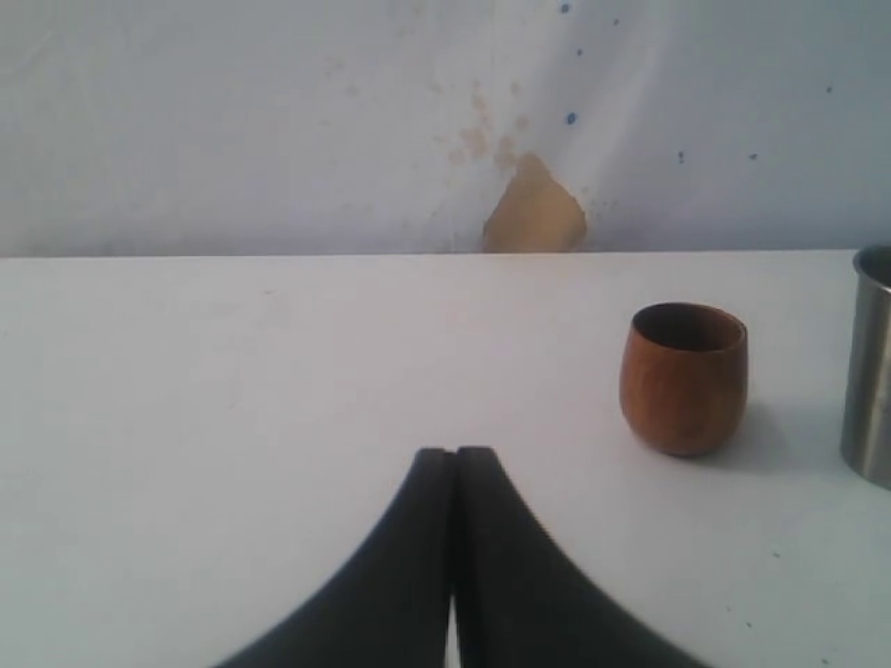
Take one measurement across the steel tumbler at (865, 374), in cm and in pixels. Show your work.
True size ≈ 13.1 cm
Endpoints: (865, 248), (865, 479)
Size in pixels = 479 − 248 = 231 px
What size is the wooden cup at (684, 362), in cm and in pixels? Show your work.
True size ≈ 9.3 cm
Endpoints: (684, 304), (684, 457)
Size in pixels = 457 − 304 = 153 px
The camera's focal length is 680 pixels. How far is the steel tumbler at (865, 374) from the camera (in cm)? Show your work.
Distance = focal length × true size ÷ size in pixels = 680 × 13.1 ÷ 231 = 38.6 cm
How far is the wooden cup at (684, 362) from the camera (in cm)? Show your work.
Distance = focal length × true size ÷ size in pixels = 680 × 9.3 ÷ 153 = 41.3 cm
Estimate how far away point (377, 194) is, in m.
0.701
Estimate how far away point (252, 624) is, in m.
0.334
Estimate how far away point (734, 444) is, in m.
0.425
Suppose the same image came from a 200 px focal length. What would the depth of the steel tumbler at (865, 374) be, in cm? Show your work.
Distance = focal length × true size ÷ size in pixels = 200 × 13.1 ÷ 231 = 11.3 cm
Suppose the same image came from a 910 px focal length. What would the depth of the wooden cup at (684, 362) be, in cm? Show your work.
Distance = focal length × true size ÷ size in pixels = 910 × 9.3 ÷ 153 = 55.3 cm
